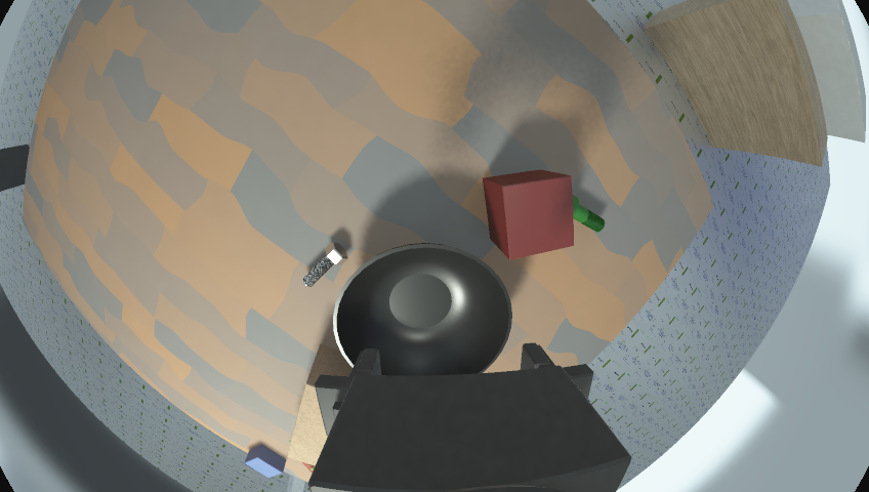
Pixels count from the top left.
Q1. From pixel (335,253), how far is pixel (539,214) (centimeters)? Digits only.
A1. 17.3

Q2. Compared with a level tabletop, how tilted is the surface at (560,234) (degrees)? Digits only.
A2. 0

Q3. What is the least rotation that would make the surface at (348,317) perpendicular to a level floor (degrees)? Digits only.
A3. 27

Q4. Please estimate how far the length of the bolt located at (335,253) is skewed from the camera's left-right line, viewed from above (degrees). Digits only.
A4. 41

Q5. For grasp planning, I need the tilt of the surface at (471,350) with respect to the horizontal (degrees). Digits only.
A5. 60

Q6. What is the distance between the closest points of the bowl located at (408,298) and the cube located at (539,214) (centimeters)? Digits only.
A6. 1.5

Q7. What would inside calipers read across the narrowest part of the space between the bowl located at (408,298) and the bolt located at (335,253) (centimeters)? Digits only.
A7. 2.4

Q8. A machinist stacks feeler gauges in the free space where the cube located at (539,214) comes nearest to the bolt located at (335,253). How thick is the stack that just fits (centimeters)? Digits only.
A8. 13.3

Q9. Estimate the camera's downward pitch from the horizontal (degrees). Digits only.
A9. 71

